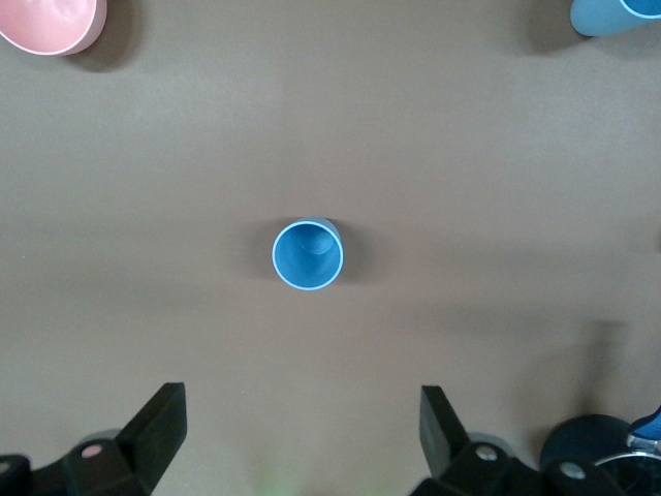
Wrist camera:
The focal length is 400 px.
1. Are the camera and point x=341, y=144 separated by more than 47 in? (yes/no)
No.
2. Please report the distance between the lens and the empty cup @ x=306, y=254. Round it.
The depth is 54 cm.
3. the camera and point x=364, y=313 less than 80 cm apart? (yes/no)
Yes.
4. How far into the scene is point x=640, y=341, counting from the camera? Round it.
Close to 55 cm.
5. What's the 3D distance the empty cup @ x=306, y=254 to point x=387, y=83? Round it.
Roughly 24 cm in a straight line.
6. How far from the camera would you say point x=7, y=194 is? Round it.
It's 55 cm away.
